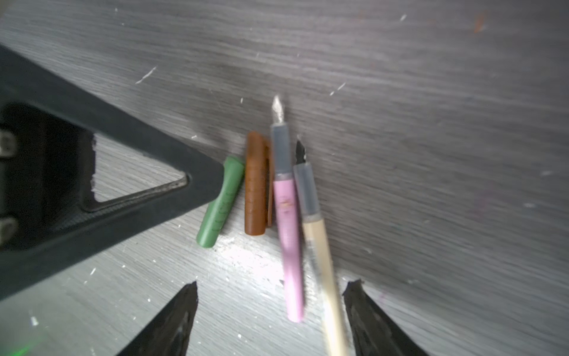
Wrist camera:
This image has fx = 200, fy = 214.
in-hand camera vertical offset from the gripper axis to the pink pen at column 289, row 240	up 0.5 cm
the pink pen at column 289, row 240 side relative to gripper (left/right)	right
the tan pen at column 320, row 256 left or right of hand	right
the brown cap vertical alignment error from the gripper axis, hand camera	up 3.1 cm
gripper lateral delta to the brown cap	left 1.0 cm
